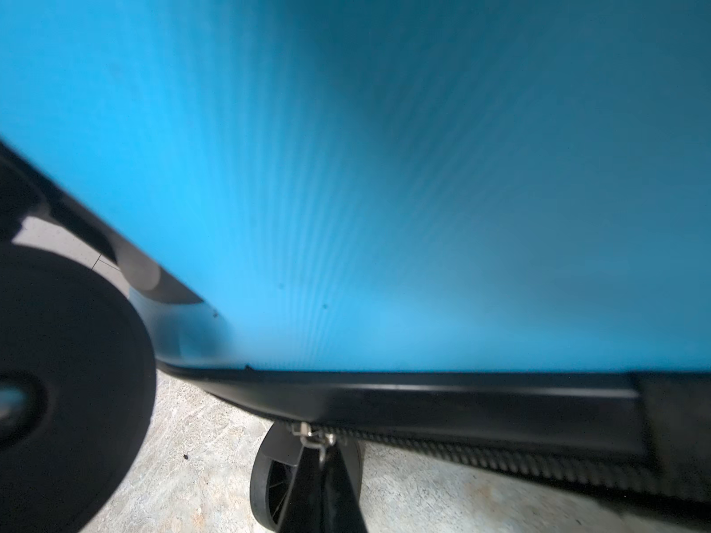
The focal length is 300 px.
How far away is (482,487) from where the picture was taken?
0.160 metres

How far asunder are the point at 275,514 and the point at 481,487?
128 millimetres

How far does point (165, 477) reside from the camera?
0.781 ft

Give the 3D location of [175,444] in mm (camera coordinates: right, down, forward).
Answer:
(-170, 156, 251)

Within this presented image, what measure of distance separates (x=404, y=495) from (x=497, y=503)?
4.7 cm

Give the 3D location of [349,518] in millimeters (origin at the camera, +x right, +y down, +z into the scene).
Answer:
(-2, 50, 61)

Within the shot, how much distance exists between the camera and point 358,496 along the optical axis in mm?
173

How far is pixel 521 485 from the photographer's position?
0.509 feet

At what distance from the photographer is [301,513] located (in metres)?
0.062

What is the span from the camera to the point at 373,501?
0.173 m

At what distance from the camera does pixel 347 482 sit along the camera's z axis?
7.2 centimetres

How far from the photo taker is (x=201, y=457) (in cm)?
23.4
